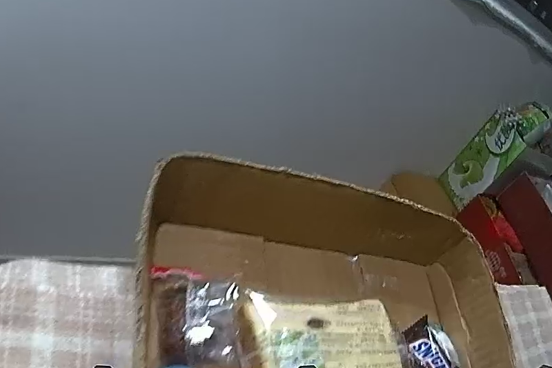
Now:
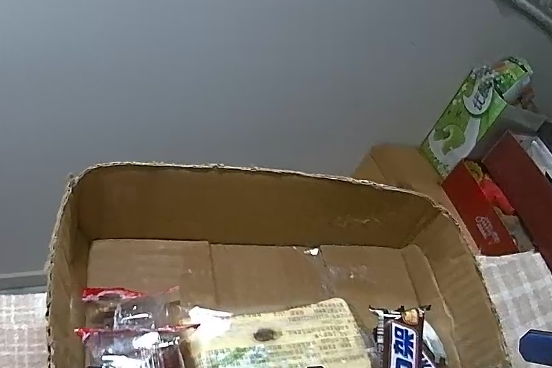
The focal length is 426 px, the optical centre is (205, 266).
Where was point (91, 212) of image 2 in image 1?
[166, 197]
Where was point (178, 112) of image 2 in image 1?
[218, 118]
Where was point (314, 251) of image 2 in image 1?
[353, 259]
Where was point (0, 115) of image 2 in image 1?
[47, 98]
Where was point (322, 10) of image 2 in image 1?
[366, 38]
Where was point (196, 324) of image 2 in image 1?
[256, 307]
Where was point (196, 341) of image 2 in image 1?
[259, 320]
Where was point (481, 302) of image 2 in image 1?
[496, 319]
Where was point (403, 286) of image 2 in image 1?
[426, 300]
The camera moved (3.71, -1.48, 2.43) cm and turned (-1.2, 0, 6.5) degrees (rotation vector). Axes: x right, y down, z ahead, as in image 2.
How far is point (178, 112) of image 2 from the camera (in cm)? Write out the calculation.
Match in image 1: (218, 118)
Lens distortion: too large to triangulate
Depth by eye ≈ 65.5 cm
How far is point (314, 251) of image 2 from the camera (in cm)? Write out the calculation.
Match in image 1: (353, 259)
Lens distortion: too large to triangulate
Depth by eye ≈ 29.7 cm
